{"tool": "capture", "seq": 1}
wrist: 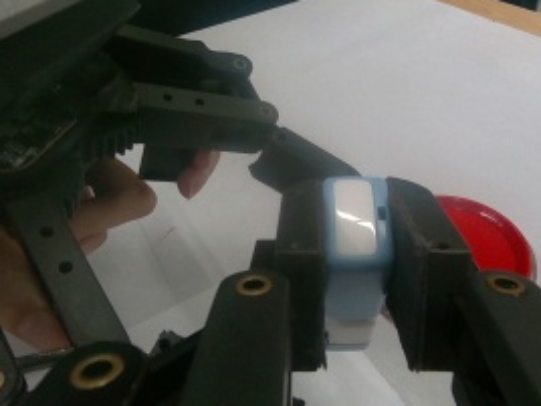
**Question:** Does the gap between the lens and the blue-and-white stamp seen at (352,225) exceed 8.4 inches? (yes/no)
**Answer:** No

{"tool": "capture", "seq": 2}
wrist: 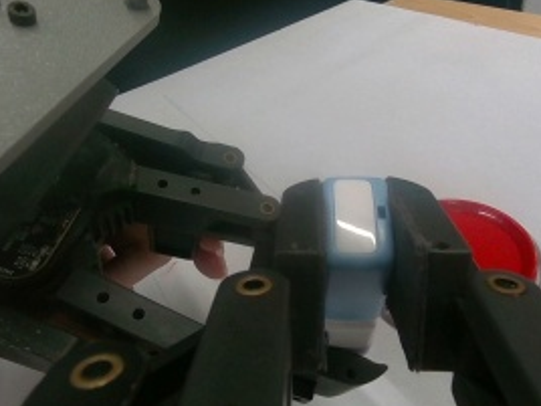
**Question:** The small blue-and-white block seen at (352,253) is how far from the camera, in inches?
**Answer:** About 3.4 inches

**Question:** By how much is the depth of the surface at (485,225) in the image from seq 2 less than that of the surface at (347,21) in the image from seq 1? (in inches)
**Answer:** 9.8 inches

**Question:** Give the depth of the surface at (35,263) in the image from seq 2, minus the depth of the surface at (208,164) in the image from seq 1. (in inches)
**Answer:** -2.0 inches

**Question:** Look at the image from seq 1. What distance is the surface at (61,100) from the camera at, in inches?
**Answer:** About 4.9 inches

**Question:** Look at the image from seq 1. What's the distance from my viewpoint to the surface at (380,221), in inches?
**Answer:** About 3.4 inches

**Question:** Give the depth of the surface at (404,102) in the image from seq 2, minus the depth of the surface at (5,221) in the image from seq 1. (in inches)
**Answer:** 9.2 inches

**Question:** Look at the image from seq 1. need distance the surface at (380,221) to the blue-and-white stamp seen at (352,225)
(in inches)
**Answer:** About 0.2 inches

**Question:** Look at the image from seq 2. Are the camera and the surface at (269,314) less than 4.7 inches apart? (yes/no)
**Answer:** Yes

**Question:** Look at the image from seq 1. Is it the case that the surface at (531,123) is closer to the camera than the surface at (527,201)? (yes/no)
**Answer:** No

